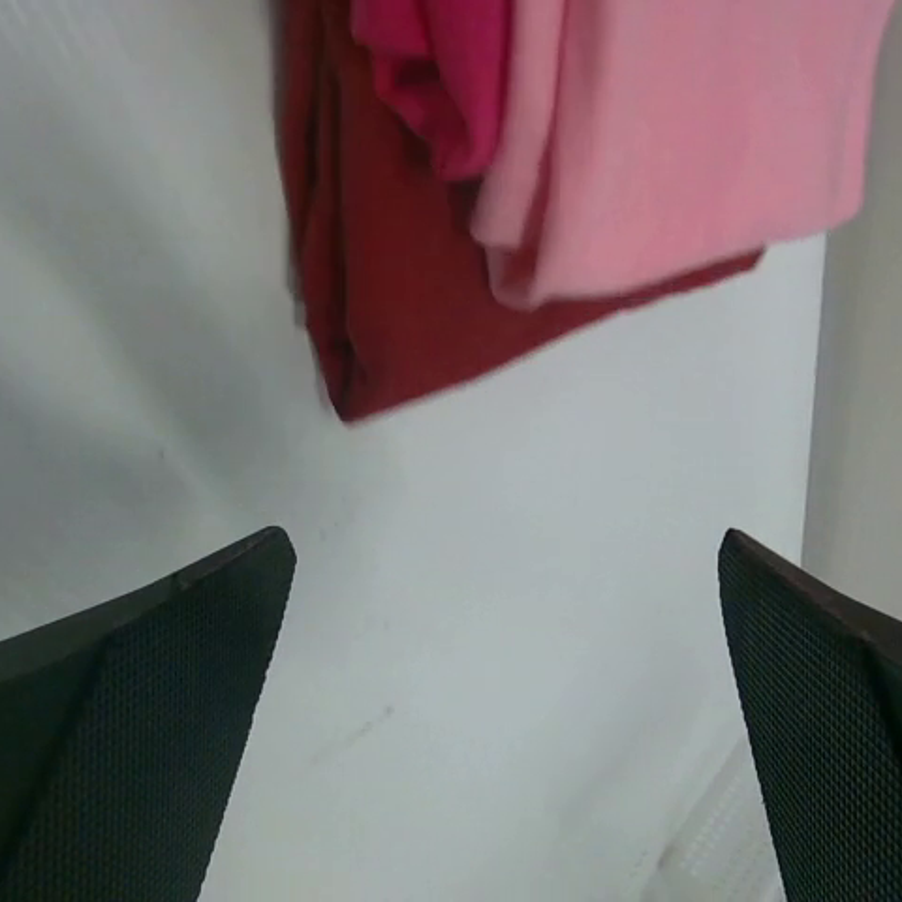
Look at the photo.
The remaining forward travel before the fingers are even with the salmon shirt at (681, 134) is 115 millimeters.
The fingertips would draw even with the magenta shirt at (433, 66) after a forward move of 91 millimeters.
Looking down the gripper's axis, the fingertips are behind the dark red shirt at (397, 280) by 81 millimeters.
